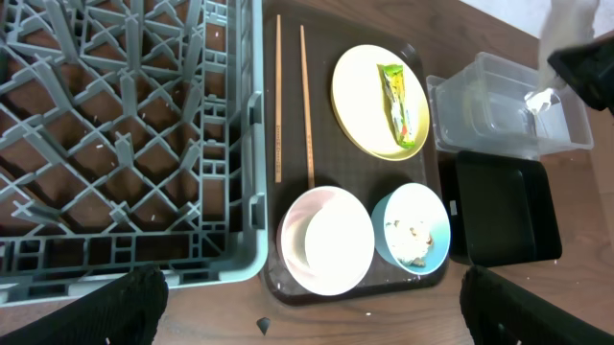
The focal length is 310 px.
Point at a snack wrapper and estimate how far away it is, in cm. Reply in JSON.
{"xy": [390, 70], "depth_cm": 49.3}
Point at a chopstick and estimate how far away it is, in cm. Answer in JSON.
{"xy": [303, 51], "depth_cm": 44.0}
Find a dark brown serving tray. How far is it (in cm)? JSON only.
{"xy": [369, 176], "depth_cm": 45.3}
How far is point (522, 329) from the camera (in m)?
0.07
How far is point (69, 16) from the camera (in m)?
0.30
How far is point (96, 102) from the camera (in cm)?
30.7
